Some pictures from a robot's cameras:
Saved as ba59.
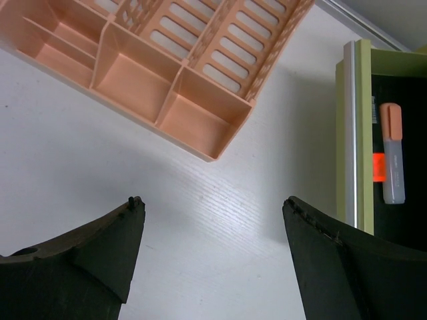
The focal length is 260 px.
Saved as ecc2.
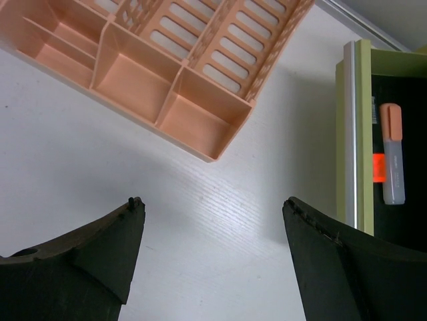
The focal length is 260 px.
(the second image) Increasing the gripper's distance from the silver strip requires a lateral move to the left.
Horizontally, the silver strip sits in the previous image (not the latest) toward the right.
